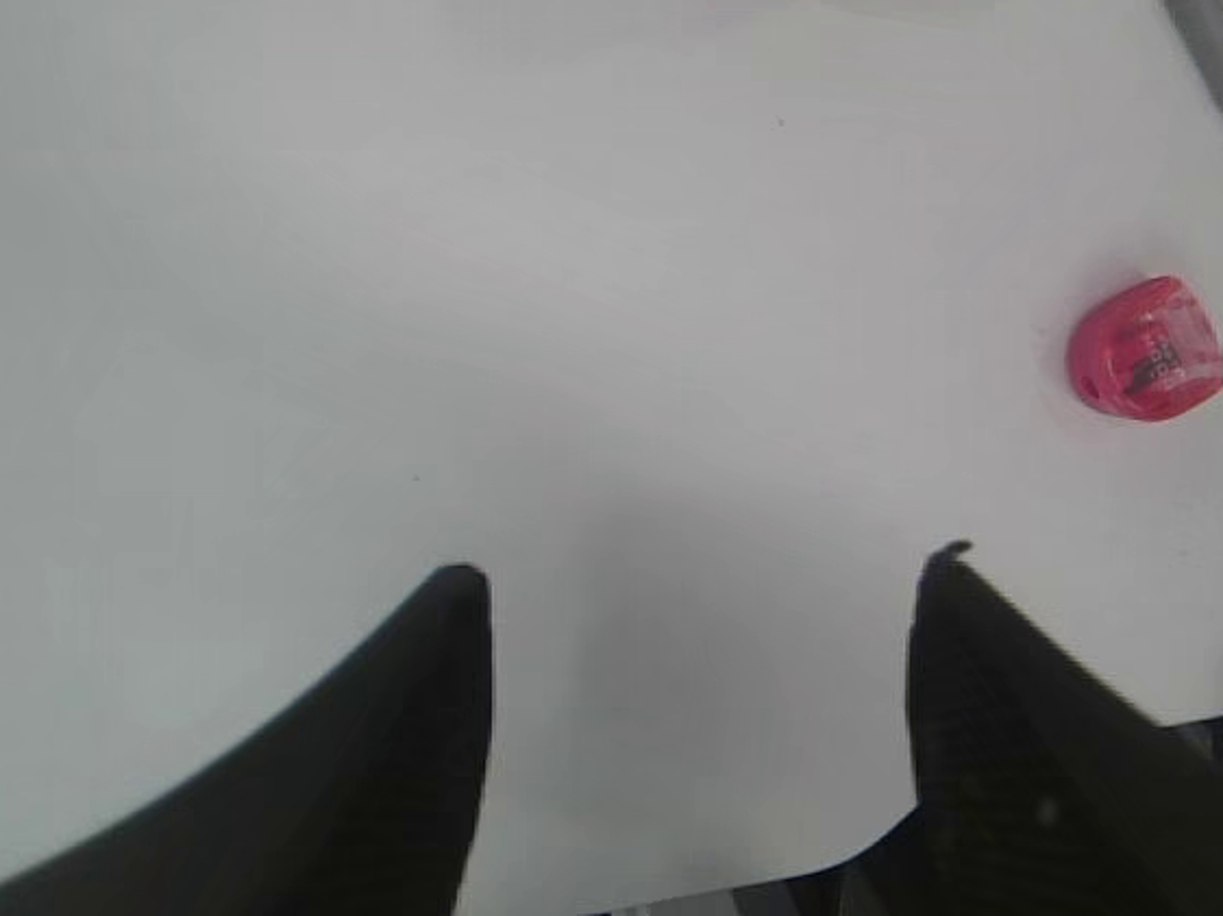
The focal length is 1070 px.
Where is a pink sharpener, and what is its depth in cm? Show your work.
Location: (1147, 347)
Edges: (1075, 390), (1211, 322)
Apparent size = sqrt((1211 - 1075)^2 + (390 - 322)^2) = 152 px
Actual size: about 4.2 cm
Depth = focal length * actual size / apparent size = 1070 * 4.2 / 152 = 29.6 cm
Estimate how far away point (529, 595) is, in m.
0.303
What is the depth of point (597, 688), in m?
0.308
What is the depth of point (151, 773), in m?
0.290
